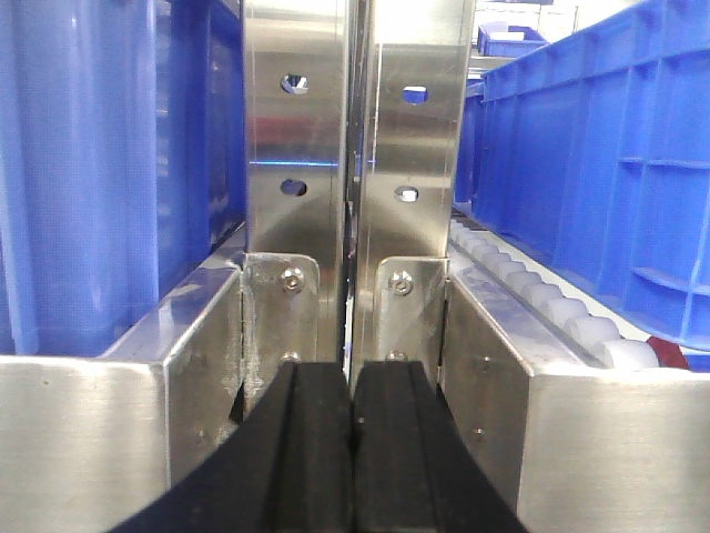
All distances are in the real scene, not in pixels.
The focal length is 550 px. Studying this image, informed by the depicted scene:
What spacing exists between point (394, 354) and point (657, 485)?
136mm

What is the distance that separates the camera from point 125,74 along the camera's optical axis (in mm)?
221

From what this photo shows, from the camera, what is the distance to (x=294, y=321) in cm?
29.6

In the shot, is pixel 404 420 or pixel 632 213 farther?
pixel 632 213

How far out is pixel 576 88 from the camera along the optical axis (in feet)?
1.239

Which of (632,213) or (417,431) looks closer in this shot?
(417,431)

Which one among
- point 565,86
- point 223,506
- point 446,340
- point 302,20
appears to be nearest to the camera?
point 223,506

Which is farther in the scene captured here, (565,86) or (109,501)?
(565,86)

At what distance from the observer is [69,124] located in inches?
7.84

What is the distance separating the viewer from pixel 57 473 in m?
0.175

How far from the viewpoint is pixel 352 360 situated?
0.308 meters

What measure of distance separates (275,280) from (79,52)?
0.136 metres

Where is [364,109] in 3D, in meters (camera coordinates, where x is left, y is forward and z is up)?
(-0.012, 0.265, 0.064)

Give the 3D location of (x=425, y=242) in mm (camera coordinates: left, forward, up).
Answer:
(-42, 268, -1)

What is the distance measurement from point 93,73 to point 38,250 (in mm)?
70

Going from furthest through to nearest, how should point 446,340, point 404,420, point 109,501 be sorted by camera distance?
point 446,340 > point 109,501 > point 404,420

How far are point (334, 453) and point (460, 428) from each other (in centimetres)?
21.7

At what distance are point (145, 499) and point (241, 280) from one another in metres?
0.126

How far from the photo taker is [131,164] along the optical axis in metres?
0.235

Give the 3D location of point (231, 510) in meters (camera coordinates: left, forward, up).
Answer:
(0.013, 0.066, -0.032)

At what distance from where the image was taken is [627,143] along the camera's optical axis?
0.285 metres

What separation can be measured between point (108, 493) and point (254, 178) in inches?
5.52

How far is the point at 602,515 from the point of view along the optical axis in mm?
187
